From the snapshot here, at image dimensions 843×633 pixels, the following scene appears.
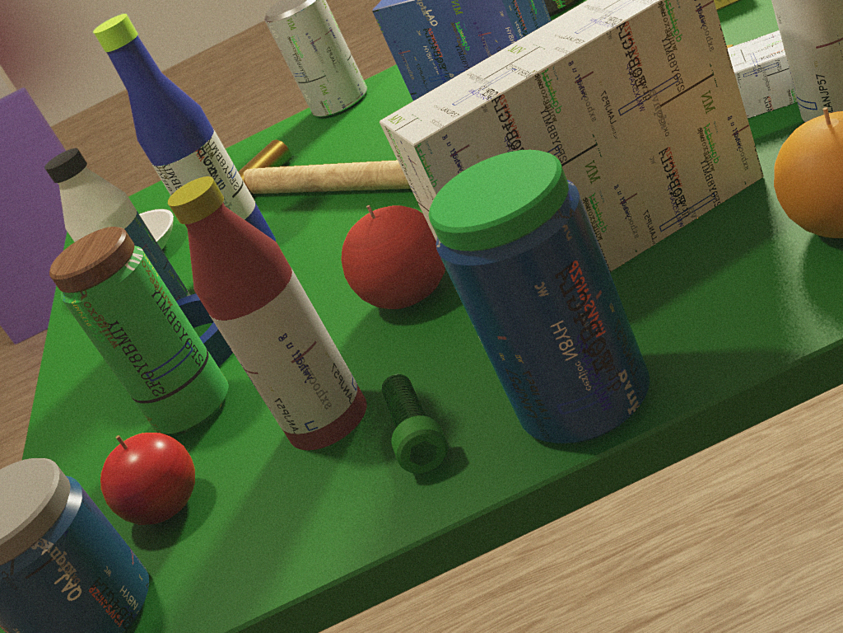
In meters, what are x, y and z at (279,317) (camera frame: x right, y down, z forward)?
(-0.086, 0.001, 0.676)

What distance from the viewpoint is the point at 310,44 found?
115.6cm

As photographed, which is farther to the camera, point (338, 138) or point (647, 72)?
point (338, 138)

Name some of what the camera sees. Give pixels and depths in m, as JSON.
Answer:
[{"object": "can", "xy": [316, 55], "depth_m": 1.163}]

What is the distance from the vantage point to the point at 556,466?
621 mm

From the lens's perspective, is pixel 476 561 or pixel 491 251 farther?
pixel 476 561

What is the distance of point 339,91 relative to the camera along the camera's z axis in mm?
1186

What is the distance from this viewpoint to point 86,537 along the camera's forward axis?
2.070 feet

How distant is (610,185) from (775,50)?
0.657 ft

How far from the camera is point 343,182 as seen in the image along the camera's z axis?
3.324 ft

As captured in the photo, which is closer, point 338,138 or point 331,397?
point 331,397

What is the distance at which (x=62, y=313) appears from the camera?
1077 millimetres

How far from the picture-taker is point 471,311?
59.5 centimetres

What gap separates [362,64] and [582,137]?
141.24 inches

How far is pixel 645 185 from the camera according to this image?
73.5cm

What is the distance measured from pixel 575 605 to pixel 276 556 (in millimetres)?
1156

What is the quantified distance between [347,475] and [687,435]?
208 millimetres

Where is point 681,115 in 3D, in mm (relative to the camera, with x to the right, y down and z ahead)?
(168, -129, 724)
